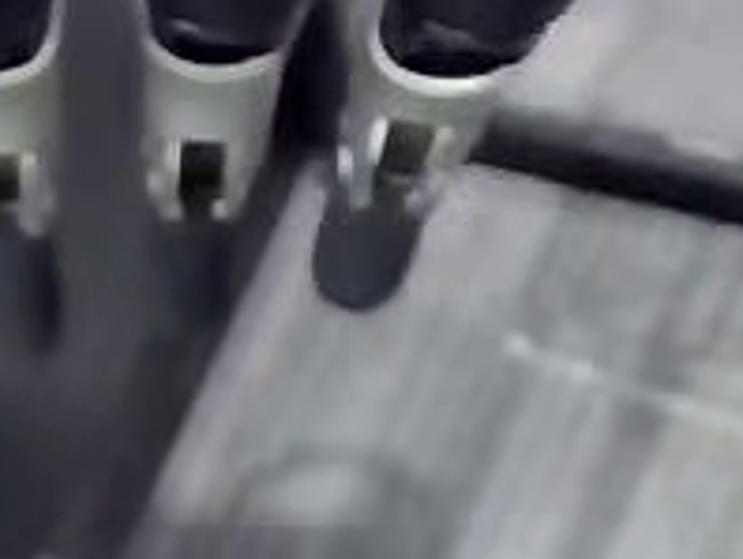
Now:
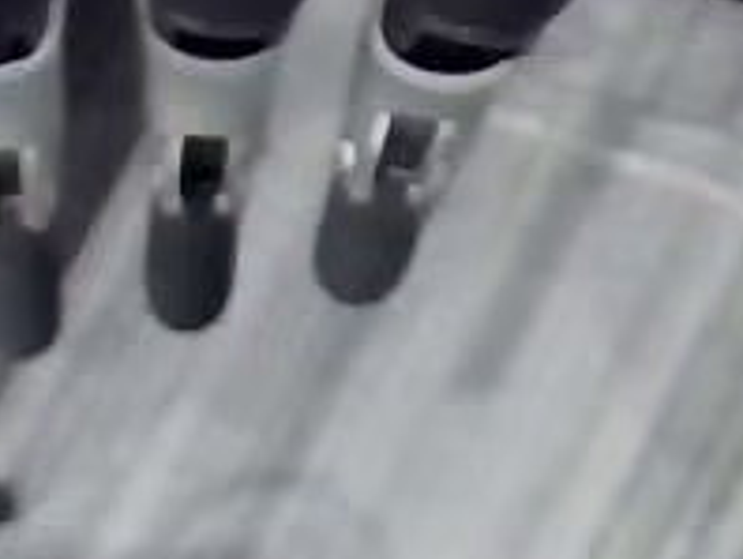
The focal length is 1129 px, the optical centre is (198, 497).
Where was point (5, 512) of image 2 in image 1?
out of view
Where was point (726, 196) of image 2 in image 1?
out of view
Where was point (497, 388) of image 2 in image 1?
out of view
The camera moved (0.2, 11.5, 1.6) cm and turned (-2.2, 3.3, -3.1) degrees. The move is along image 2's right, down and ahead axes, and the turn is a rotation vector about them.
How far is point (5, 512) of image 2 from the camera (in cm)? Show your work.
Same point in image 1: out of view, so can't triangulate
Estimated depth ~ 62.3 cm
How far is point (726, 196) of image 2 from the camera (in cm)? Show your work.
Same point in image 1: out of view, so can't triangulate
Estimated depth ~ 56.6 cm
